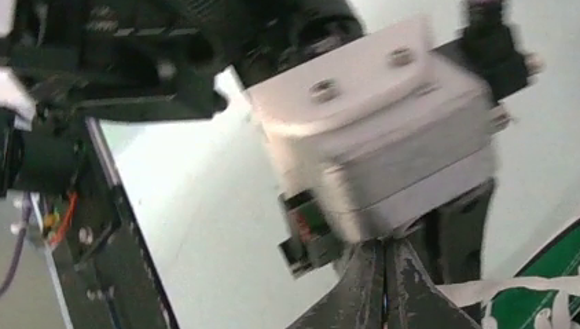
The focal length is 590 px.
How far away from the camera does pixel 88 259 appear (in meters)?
0.61

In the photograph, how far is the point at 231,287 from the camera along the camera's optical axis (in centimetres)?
48.1

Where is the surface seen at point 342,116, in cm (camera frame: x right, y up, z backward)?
(1.2, 1.0, -12.8)

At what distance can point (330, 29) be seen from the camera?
221mm

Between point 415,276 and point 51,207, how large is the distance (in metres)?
0.60

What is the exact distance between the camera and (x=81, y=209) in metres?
0.62

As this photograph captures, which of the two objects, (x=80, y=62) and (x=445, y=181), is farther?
(x=80, y=62)

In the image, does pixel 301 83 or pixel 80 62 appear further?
pixel 80 62

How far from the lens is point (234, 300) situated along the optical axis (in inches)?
18.77

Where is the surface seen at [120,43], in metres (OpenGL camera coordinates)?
(-0.064, 0.046, -0.241)

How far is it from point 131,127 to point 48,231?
15.1 cm

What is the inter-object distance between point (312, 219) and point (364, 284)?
0.238ft

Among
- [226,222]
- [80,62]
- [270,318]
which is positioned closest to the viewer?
[80,62]

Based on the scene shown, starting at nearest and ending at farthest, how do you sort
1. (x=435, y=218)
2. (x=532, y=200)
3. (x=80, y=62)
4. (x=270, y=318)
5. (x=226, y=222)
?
1. (x=435, y=218)
2. (x=80, y=62)
3. (x=532, y=200)
4. (x=270, y=318)
5. (x=226, y=222)

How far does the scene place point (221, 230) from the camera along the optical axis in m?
0.50

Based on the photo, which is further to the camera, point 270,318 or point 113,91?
point 270,318

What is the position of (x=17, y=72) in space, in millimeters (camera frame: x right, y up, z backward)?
(-101, 35, -242)

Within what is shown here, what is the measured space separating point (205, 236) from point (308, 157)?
38.8 cm

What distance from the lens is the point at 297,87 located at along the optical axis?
0.14 m

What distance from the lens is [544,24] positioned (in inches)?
13.41

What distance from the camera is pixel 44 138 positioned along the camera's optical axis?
60.2 cm

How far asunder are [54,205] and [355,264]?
0.59m

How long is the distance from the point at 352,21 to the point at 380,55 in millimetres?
95
